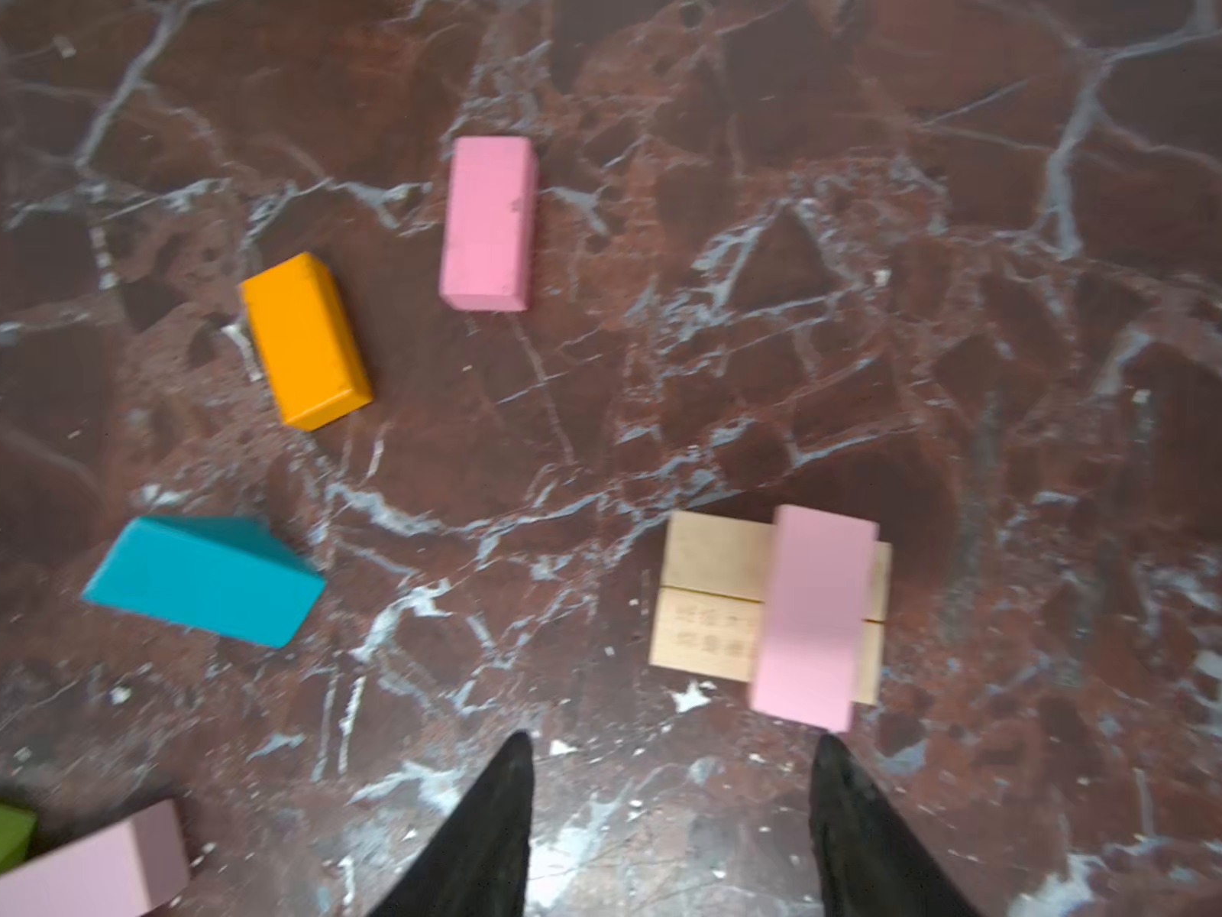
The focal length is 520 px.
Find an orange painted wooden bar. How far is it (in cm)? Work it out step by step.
Location: (305, 341)
Edge pixels: (279, 264), (331, 421)
Size in the image = √((331 - 279)² + (421 - 264)²) = 165 px
Physical size ≈ 6.0 cm
Depth = focal length × physical size / size in the image = 520 × 6.0 / 165 = 18.9 cm
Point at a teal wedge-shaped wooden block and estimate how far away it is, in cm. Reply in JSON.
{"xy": [202, 578], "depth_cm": 17.8}
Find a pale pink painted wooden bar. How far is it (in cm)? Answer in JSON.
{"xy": [813, 617], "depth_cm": 16.1}
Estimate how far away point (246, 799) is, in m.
0.191
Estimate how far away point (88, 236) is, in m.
0.224
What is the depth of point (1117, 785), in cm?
17.7
